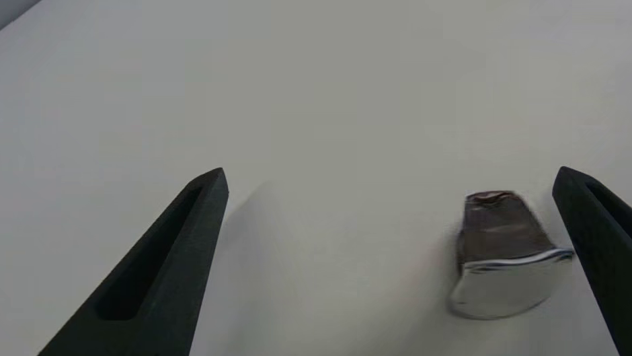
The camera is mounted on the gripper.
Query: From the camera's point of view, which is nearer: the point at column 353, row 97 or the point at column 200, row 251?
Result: point at column 200, row 251
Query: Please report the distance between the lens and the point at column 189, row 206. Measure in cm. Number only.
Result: 10.7
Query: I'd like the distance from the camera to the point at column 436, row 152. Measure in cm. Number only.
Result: 15.0
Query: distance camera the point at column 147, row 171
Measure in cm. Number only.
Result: 16.6
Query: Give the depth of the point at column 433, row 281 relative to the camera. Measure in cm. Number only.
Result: 13.3
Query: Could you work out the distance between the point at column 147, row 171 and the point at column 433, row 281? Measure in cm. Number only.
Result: 11.0
